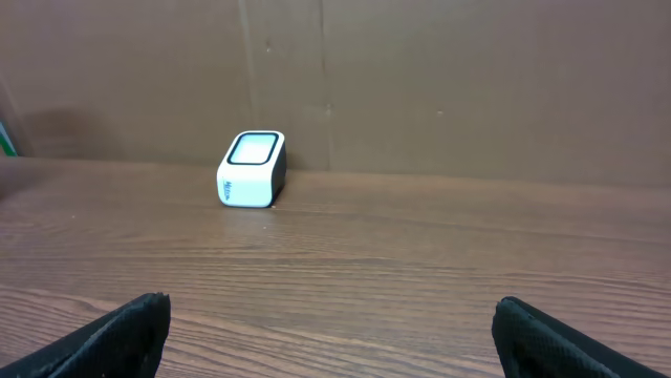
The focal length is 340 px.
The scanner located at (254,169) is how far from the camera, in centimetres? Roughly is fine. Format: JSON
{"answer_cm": 51}
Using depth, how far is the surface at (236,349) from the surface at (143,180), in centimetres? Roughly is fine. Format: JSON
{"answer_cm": 48}
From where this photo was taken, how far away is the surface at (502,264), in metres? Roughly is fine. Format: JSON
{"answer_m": 0.38}
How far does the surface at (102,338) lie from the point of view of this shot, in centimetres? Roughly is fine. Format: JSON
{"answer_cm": 7}
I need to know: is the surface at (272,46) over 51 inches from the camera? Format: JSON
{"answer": false}
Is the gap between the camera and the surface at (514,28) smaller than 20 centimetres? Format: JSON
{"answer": false}
